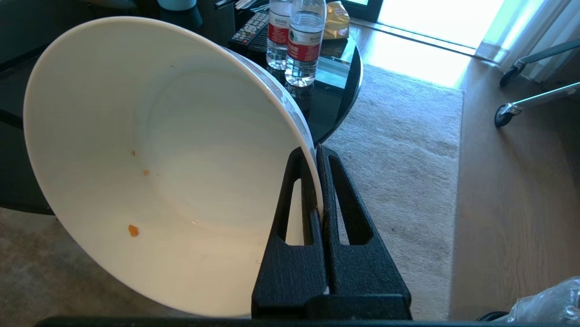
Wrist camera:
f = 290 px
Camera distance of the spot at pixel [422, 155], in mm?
1129 mm.
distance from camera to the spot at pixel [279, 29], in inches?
23 in.
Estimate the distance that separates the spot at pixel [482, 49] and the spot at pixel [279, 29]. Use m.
1.54 m.
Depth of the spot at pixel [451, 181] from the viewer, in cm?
105 cm.
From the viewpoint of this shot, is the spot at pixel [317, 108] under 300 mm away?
No.
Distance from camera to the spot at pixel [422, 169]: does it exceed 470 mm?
Yes.
